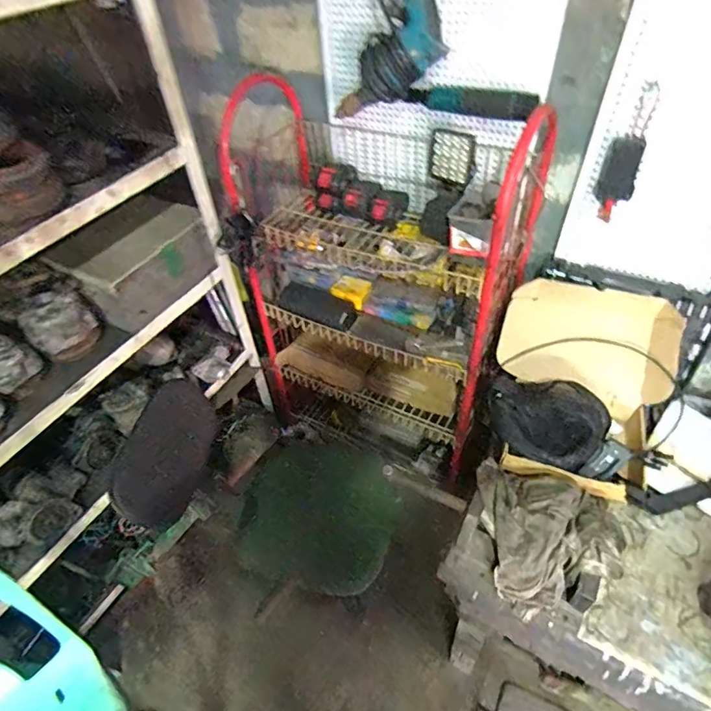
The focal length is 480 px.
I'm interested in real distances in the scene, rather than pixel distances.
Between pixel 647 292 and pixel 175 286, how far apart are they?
1.112 meters

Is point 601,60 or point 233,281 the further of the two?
point 233,281

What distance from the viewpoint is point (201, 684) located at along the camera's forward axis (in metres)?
1.305

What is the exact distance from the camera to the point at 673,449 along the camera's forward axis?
1101 millimetres

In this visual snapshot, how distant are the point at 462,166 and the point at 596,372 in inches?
22.52

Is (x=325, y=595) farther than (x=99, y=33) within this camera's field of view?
Yes

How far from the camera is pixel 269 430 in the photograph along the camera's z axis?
1.641 meters

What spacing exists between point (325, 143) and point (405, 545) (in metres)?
1.156

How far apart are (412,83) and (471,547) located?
3.122 feet

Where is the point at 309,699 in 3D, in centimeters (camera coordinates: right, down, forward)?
(-12.0, 90.5, 126.2)

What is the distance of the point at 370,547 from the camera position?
1456 mm

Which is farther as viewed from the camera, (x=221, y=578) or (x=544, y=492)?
(x=221, y=578)

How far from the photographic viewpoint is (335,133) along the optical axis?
48.48 inches

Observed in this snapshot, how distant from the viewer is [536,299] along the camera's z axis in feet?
3.814

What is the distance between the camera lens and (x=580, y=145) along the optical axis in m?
0.998

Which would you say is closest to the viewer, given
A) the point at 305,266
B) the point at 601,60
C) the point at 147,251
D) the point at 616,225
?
the point at 601,60

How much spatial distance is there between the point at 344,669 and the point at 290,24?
1637mm

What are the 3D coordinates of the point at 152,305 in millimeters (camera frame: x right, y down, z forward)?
(-481, -118, 1138)

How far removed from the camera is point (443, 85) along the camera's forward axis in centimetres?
100.6

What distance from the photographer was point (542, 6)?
0.864 meters

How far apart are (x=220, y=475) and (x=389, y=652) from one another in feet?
2.344

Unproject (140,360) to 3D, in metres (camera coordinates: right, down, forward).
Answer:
(-0.592, 0.013, 1.322)

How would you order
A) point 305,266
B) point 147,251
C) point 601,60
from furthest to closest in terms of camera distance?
point 305,266 > point 147,251 > point 601,60
